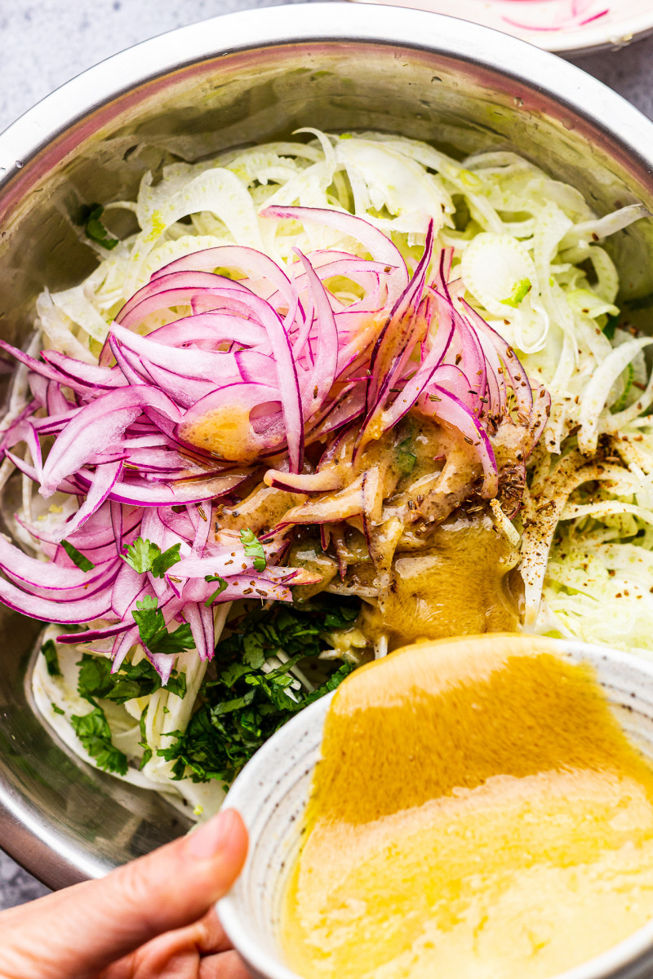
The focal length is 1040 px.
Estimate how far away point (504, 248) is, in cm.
36.5
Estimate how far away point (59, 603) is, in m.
0.36
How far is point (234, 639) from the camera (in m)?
0.36
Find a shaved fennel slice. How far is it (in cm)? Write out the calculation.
Pixel: (499, 273)
Opposite edges: (480, 234), (517, 314)
Size in the image = √((517 - 480)² + (314 - 234)²) = 88 px
Physical size ≈ 3.1 cm
Distance from the camera = focal length × physical size / size in the image = 1040 × 3.1 / 88 = 36.6 cm
